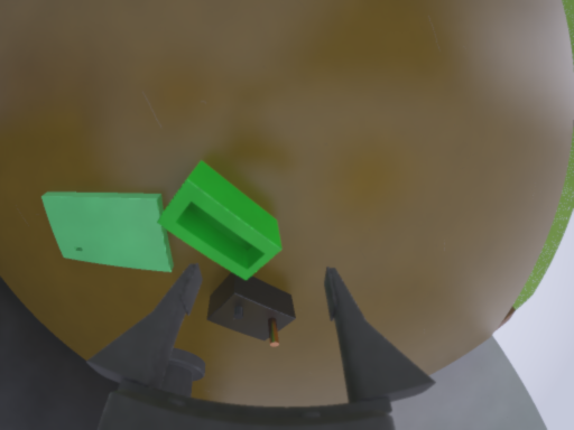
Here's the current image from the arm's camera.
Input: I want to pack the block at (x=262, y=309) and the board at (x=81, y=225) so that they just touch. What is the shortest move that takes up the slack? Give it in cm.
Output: 4.7
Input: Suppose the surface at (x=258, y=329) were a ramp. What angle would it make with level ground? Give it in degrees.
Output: 0
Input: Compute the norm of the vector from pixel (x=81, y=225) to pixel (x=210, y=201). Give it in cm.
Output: 14.0
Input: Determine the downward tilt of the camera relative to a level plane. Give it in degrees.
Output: 60
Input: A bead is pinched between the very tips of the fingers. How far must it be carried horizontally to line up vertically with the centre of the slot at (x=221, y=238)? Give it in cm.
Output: 2.4
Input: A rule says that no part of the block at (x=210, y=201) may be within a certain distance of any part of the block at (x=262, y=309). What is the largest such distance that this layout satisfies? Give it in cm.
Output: 2.3
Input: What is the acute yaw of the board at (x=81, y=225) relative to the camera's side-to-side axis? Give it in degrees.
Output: 7
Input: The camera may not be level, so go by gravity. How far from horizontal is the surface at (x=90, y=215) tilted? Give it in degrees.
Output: 0
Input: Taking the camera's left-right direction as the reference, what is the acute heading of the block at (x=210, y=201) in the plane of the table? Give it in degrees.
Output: 45
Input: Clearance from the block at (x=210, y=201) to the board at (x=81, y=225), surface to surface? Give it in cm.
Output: 1.0
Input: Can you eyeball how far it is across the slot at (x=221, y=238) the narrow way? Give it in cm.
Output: 1.8
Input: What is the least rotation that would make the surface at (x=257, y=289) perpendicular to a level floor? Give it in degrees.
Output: 0
